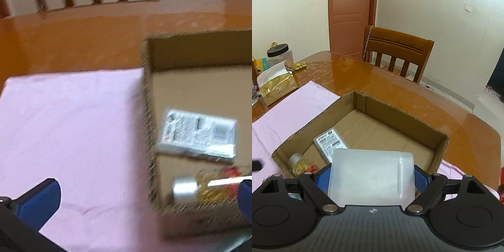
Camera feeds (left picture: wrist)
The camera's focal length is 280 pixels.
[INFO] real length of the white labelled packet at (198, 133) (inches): 3
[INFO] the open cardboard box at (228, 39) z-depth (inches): 15
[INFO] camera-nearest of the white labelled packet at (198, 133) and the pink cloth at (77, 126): white labelled packet
